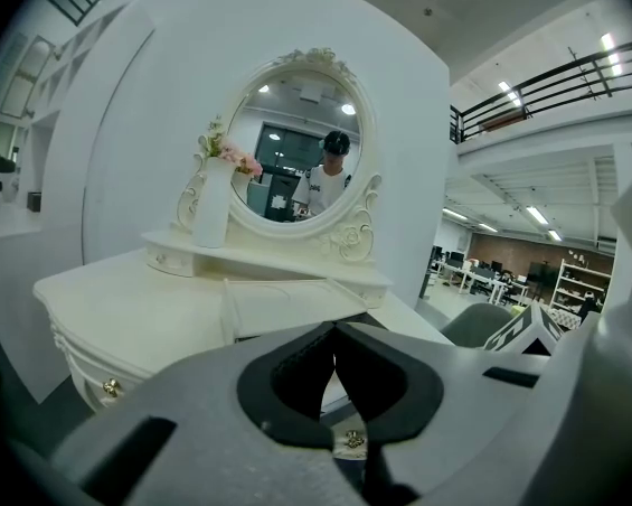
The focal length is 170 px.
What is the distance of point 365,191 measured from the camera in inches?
19.97

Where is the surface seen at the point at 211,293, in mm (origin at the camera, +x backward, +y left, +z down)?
(-376, 251, 101)

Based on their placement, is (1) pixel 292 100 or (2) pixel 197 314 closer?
(2) pixel 197 314

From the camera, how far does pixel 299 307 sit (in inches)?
11.04

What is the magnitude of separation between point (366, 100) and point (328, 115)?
0.478 ft

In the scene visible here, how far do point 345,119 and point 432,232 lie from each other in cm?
56.7

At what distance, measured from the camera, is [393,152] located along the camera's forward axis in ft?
1.666

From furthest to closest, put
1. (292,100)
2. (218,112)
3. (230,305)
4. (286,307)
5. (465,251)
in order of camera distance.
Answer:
(465,251) > (292,100) > (218,112) > (286,307) > (230,305)

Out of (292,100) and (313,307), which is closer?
(313,307)

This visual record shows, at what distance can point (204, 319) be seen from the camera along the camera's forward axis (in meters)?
0.289

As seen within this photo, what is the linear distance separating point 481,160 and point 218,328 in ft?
10.810

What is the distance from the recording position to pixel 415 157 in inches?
20.72

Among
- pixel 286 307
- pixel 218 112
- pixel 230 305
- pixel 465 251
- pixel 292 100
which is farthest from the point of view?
pixel 465 251

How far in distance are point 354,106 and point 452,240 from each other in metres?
5.985

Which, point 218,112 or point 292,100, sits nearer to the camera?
point 218,112

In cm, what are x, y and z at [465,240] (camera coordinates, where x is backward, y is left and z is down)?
(-458.9, -521.0, -36.4)

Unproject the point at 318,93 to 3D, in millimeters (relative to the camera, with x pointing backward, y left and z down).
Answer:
(-455, 5, -568)

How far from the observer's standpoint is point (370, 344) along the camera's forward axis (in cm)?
7.8

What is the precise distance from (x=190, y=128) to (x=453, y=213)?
5646 mm

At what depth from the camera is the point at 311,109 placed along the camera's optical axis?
478mm

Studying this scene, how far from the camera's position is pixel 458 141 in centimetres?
206.0

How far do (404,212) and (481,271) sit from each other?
5512 millimetres

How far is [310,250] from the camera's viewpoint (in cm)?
53.7
